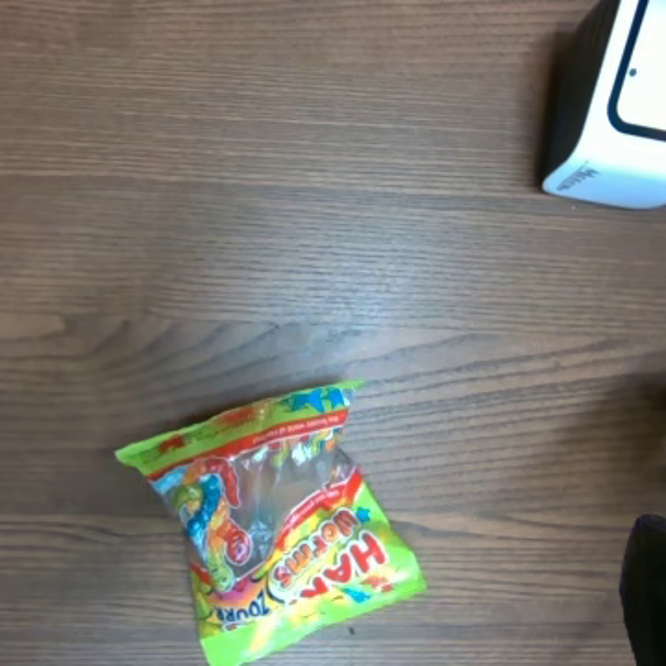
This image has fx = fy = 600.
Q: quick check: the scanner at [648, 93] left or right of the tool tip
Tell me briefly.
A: I'm going with right.
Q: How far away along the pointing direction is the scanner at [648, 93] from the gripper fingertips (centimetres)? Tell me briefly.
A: The scanner at [648, 93] is 30.0 centimetres ahead.
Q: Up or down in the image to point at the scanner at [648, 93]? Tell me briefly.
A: Up.
